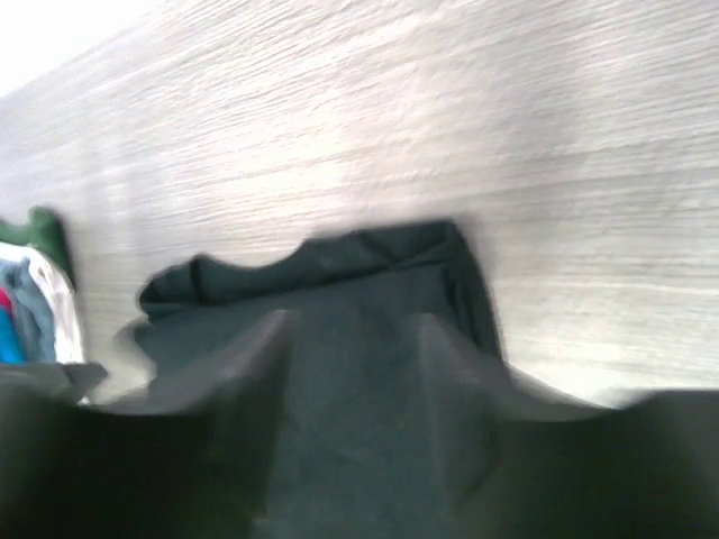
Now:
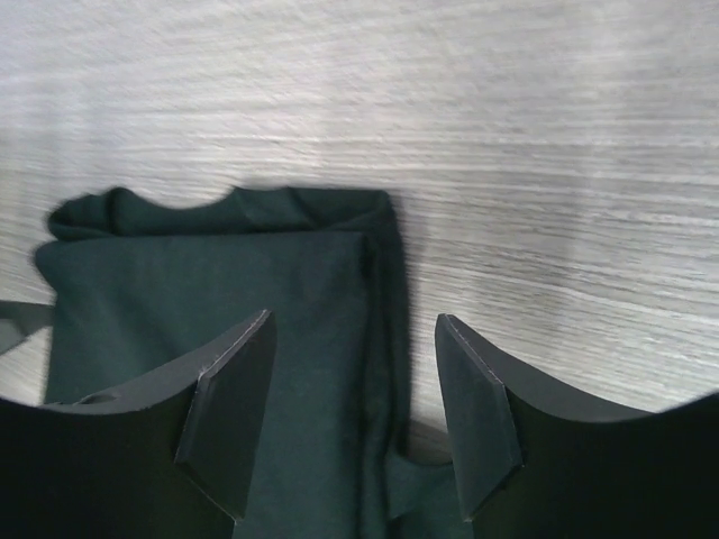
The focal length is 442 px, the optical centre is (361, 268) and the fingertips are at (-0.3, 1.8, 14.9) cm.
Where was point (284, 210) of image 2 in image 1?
[358, 253]
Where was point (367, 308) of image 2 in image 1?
[455, 332]
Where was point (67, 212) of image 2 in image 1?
[155, 289]
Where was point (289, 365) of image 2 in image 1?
[385, 400]
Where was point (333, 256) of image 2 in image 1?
[418, 293]
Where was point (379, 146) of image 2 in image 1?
[436, 178]
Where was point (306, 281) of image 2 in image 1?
[393, 318]
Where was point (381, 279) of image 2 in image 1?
[465, 304]
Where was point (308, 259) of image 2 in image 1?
[393, 299]
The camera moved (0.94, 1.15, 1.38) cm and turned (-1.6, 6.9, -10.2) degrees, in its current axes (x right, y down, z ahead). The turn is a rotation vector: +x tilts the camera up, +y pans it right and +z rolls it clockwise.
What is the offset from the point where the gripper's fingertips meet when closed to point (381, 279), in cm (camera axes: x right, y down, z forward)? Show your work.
Match in image 1: (465, 304)
Lens distortion: small
With the camera's turn undone = (465, 304) rotated by (1.6, -6.9, 10.2) degrees = (404, 304)
Disparity in y = 304 - 279 = 25 px
Pixels from centre = 304 - 268 = 36 px
Depth = (focal length * move down - pixels from centre * move ahead) / disparity = (442 * 1.15 - 36 * 1.38) / 25 = (508.3 - 49.68) / 25 = 458.62 / 25 = 18.3 cm
Right of the camera = (x - centre x) * depth / focal length = (381 - 361) * 18.3 / 442 = 0.8 cm
Down from the camera = (y - centre y) * depth / focal length = (279 - 268) * 18.3 / 442 = 0.5 cm
Offset = (right, down, depth) - fingertips = (0.8, 0.5, 18.3) - (-0.3, 1.8, 14.9) = (1.1, -1.3, 3.4) cm
Is that point where the fingertips would close? no
